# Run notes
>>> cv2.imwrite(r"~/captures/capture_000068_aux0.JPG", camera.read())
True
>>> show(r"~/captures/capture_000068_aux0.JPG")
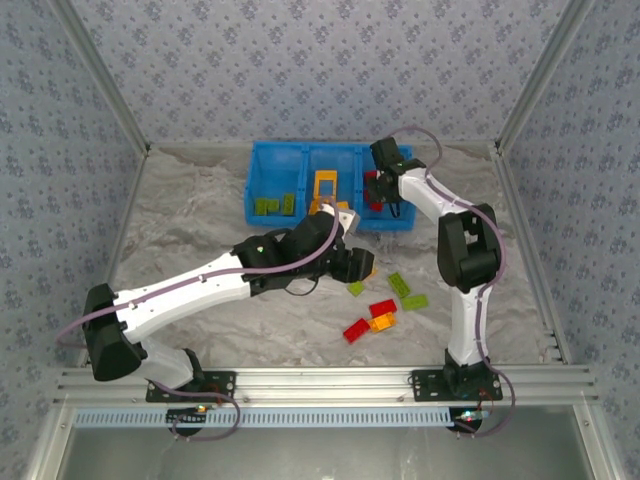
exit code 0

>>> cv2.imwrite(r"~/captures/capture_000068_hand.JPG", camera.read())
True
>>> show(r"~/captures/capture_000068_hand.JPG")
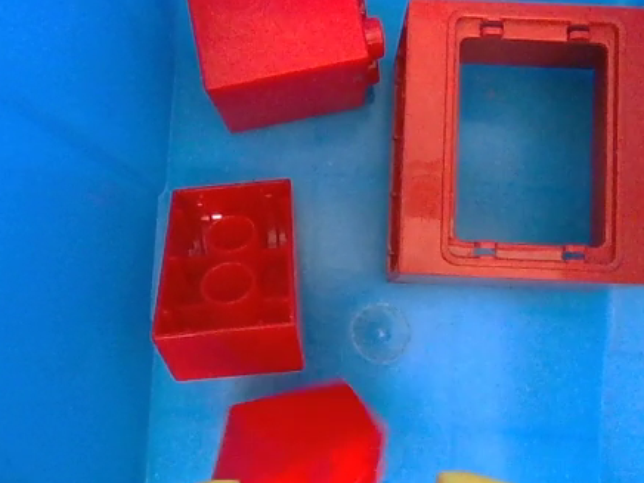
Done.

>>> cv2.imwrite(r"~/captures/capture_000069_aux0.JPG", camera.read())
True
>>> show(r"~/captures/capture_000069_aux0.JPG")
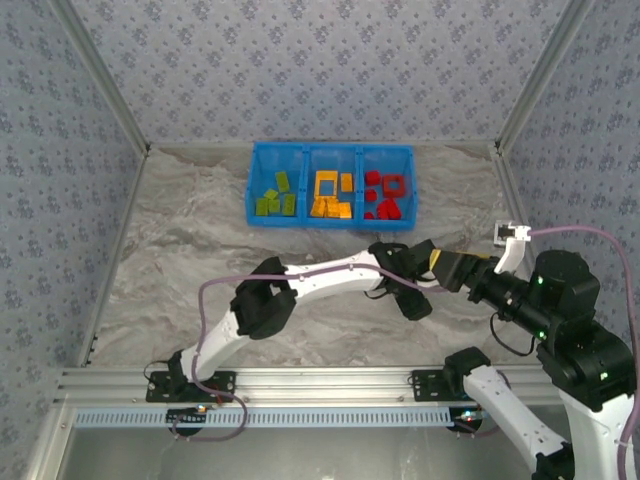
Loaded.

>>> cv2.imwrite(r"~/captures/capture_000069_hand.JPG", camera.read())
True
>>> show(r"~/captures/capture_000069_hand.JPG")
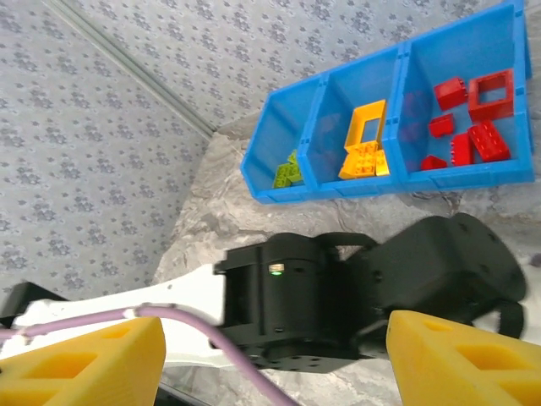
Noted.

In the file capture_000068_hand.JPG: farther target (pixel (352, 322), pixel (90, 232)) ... pixel (352, 322)
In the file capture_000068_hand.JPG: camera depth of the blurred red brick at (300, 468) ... 12.0cm
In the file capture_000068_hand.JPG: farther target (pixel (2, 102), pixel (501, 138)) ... pixel (501, 138)
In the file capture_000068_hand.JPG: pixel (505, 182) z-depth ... 15.8cm
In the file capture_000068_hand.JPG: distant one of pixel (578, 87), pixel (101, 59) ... pixel (578, 87)
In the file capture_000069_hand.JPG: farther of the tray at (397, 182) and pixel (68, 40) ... pixel (68, 40)
